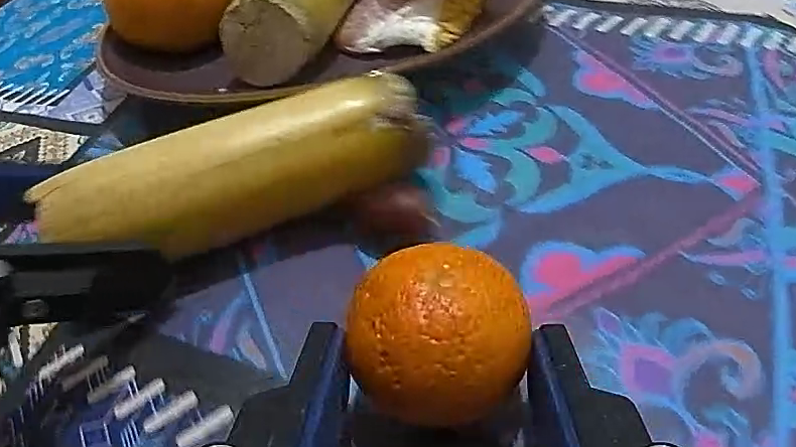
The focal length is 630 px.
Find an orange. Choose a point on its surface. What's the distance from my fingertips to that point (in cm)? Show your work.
Where the fingertips would meet: at (437, 365), depth ≈ 12.9 cm
Orange: at (439, 330), depth ≈ 10.6 cm
Ahead = object depth - fingertip depth = 10.6 - 12.9 = -2.3 cm
Right of the fingertips ≈ 0.0 cm
Down from the fingertips ≈ -1.3 cm
Distance = √(ahead² + right² + down²) = √((-2.3)² + 0.0² + (-1.3)²) = 2.6 cm
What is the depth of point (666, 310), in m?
0.144
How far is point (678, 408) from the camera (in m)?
0.124
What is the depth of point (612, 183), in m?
0.177
